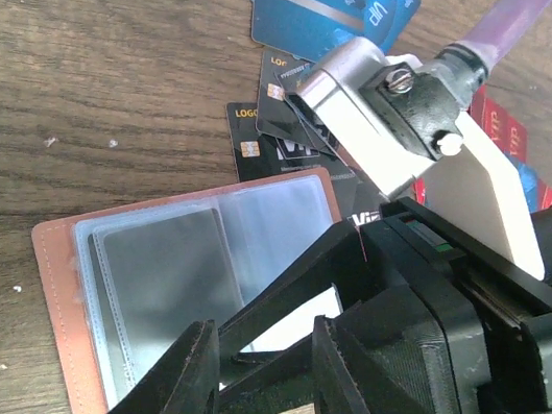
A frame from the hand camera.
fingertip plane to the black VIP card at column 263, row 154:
5.7 in
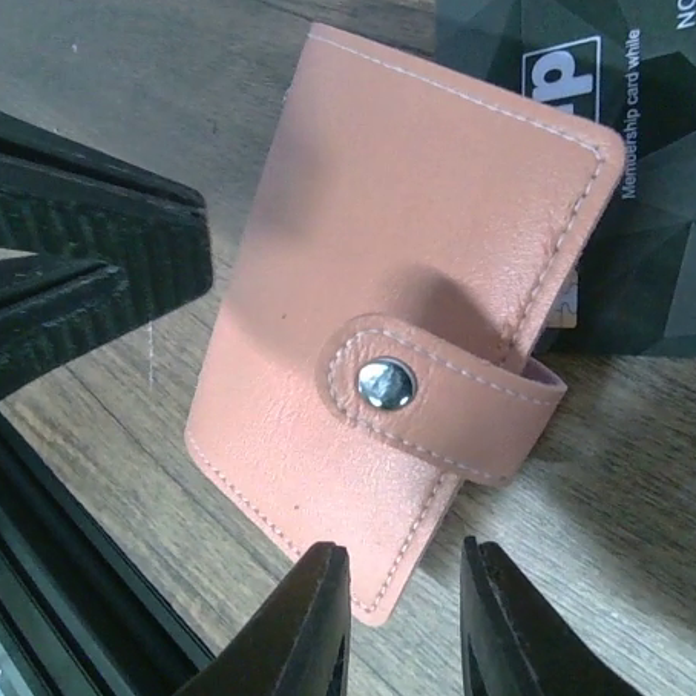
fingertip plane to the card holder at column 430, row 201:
1.5 in
